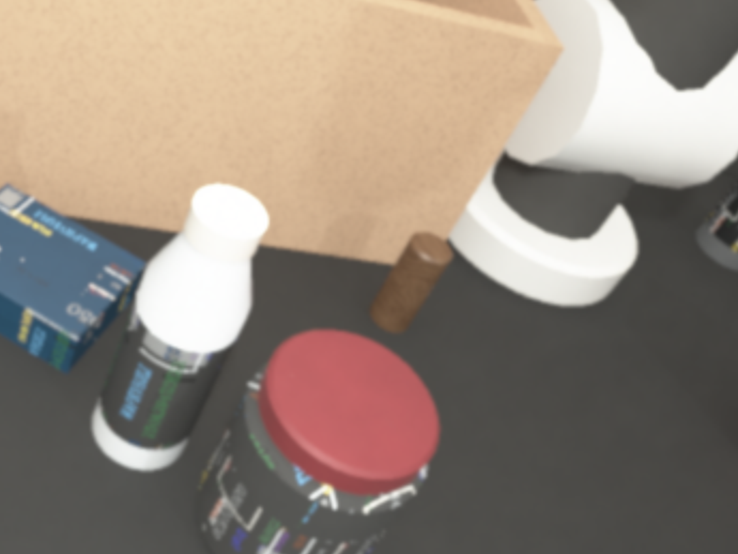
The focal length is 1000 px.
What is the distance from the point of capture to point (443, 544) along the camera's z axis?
498 millimetres

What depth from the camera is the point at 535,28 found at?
0.554 meters

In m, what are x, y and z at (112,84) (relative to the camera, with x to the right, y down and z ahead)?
(-0.132, -0.099, 0.498)

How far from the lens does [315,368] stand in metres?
0.410

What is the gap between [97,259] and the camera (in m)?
0.497

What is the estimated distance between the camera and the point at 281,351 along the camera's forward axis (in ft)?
1.340

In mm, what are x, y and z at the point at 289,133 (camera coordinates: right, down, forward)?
(-44, -79, 548)

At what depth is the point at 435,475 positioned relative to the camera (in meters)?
0.528

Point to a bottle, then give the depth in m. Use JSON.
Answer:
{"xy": [180, 330], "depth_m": 0.395}

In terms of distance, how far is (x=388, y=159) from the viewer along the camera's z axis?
57.8 centimetres

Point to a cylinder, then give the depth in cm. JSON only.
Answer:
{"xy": [409, 281], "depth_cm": 56.8}

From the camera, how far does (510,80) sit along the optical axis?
55.7 centimetres

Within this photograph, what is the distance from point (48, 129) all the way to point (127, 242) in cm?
8.2
